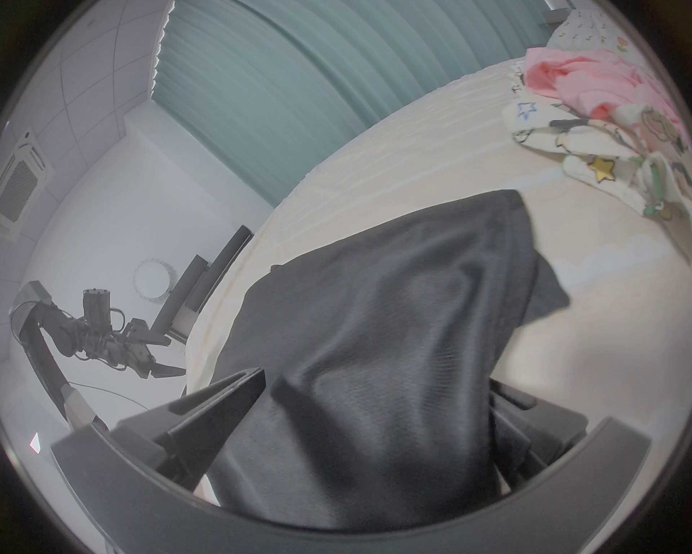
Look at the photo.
1. Depth-wise, which is further back, the surface at (309, 119) or the surface at (406, 157)?
The surface at (309, 119)
2. The surface at (180, 233) is how far from the camera?
1724 millimeters
3. Please tell me the depth of the surface at (435, 167) as seen from the camera.
175 millimeters
4. Which is further off, the surface at (386, 133) or the surface at (470, 137)?
The surface at (386, 133)
5. Please tell me the depth of the surface at (273, 258) as seen from the camera.
383 millimeters
6. Please estimate how far the surface at (470, 137) lies from the surface at (386, 133).
398 millimeters
